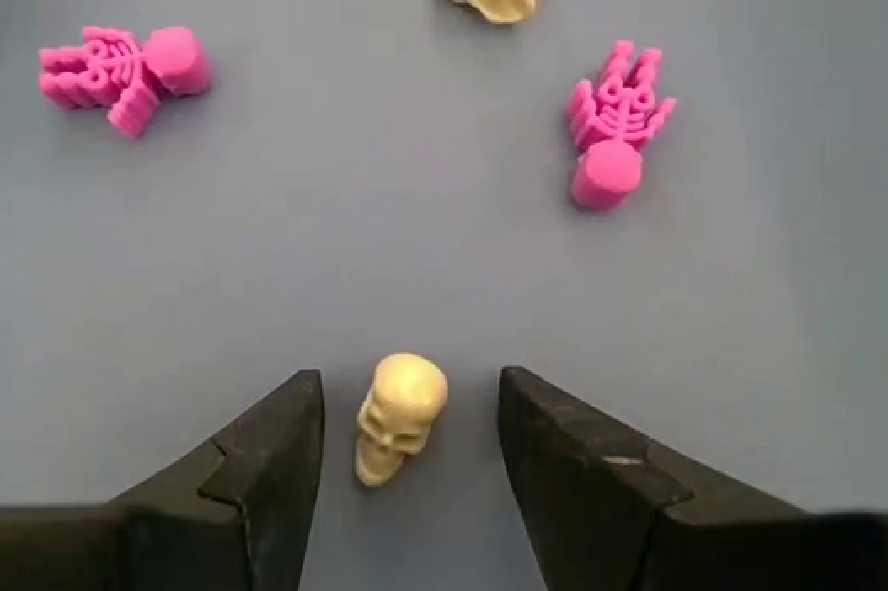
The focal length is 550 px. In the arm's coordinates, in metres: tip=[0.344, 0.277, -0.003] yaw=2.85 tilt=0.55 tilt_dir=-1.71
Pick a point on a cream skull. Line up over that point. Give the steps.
Cream skull: at (398, 413)
Where the gripper would land: (415, 398)
Offset right in the picture ≈ -0.003 m
Offset up in the picture ≈ -0.003 m
Picture right, in the arm's axes = (cos(yaw), sin(yaw)) = (cos(2.85), sin(2.85)) = (-0.958, 0.287)
Picture up, in the arm's axes = (-sin(yaw), cos(yaw)) = (-0.287, -0.958)
Move = offset right · picture right + offset up · picture up = -0.003 · (-0.958, 0.287) + (-0.003) · (-0.287, -0.958) = (0.004, 0.002) m
Goal = tip + move = (0.344, 0.277) + (0.004, 0.002) = (0.348, 0.279) m
Distance to move = √(0.004² + 0.002²) = 0.004 m
Lined up before moving (within 0.02 m)? 0.004 < 0.02, so yes
